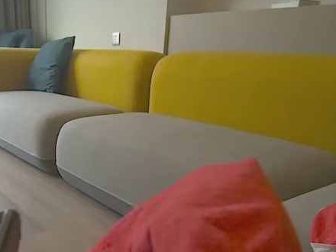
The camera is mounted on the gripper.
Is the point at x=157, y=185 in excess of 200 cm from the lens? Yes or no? No
